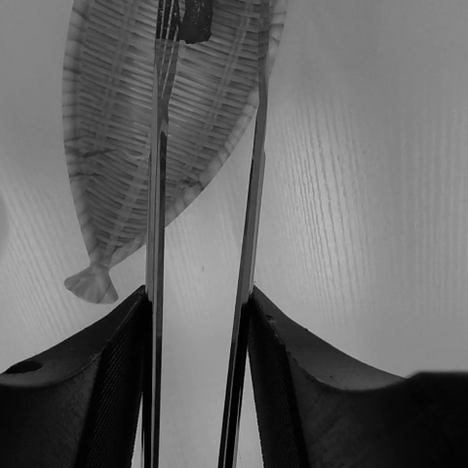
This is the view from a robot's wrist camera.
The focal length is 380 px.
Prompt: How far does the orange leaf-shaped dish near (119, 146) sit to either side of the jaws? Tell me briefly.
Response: Best guess: 49 millimeters left.

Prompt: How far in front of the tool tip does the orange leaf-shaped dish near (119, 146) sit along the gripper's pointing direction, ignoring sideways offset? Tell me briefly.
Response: About 111 millimeters, forward only.

